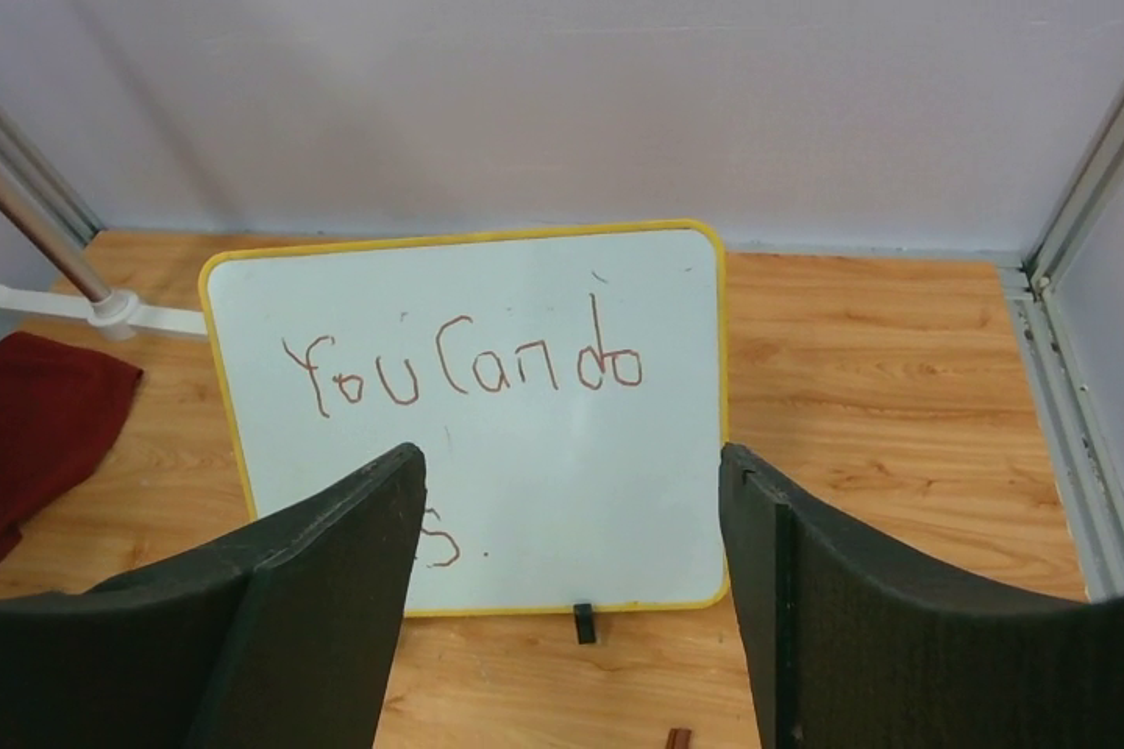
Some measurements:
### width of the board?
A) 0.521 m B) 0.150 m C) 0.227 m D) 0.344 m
D

